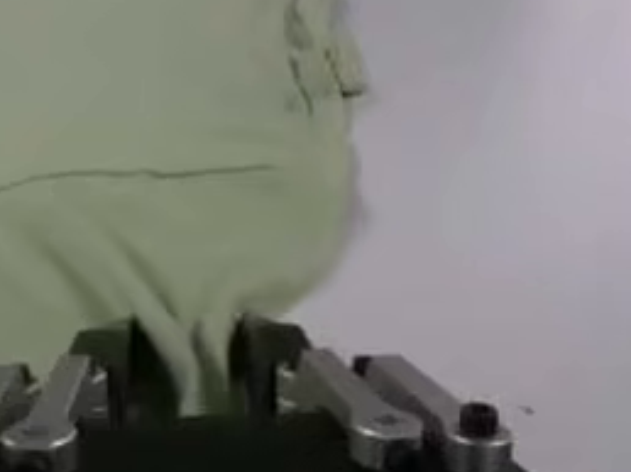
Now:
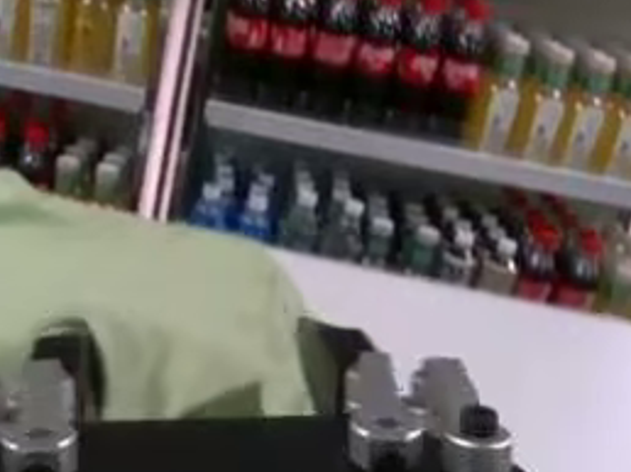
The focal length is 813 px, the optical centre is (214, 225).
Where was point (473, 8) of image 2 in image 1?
out of view
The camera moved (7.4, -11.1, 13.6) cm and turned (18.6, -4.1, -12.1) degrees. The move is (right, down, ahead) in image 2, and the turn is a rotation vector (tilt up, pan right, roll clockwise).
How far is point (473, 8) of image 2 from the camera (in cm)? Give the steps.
Match in image 1: out of view, so can't triangulate
Depth ≈ 131.9 cm
